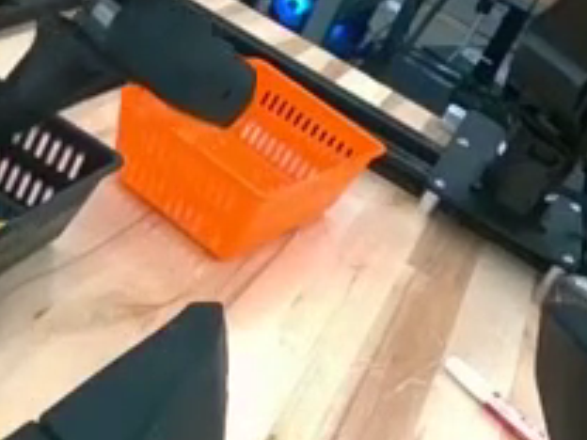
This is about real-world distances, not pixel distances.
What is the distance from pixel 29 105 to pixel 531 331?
36.8 cm

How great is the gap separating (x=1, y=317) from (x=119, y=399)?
34.1cm

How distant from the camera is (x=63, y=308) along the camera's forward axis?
0.42 meters

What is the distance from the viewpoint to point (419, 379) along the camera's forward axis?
1.638ft

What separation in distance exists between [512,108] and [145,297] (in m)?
0.33

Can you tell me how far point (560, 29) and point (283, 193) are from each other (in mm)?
240

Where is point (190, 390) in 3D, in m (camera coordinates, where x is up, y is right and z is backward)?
(-0.016, -0.009, -0.084)

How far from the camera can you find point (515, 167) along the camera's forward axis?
2.194 ft

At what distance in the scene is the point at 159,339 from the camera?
3.76 inches

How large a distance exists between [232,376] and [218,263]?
0.09m

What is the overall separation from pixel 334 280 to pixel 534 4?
4.465 ft

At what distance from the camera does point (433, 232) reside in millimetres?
652

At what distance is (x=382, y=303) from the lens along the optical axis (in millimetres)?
546

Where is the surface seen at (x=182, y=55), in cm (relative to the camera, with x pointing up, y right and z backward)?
(5.8, -3.9, -31.8)

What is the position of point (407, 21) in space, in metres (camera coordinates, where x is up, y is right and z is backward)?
(0.659, 0.379, -3.005)

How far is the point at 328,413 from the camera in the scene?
44.4cm

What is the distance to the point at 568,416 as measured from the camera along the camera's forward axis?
9.7 cm

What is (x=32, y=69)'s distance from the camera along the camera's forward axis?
1.151ft
